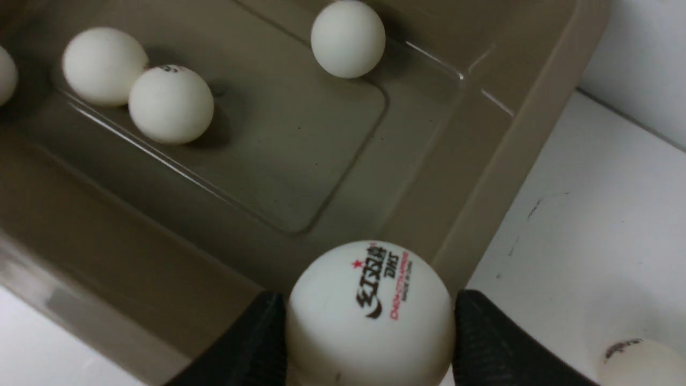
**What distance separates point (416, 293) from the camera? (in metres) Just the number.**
0.105

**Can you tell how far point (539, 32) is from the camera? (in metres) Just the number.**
0.212

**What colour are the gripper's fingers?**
The gripper's fingers are black.

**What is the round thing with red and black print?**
It is a table tennis ball.

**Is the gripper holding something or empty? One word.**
Holding

